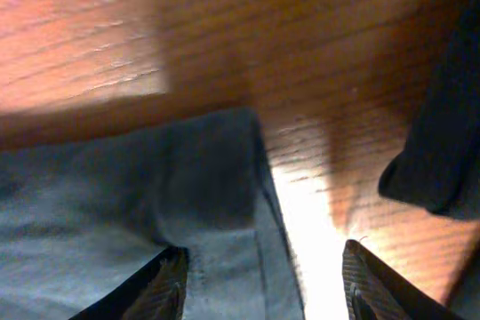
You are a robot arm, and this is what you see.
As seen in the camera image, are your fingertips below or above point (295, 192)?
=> below
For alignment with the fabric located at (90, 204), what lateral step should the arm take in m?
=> left: 0.055
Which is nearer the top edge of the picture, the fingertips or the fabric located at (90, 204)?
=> the fabric located at (90, 204)
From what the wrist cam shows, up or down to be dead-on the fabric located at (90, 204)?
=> up
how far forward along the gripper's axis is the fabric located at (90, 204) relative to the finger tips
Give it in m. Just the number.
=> 0.005
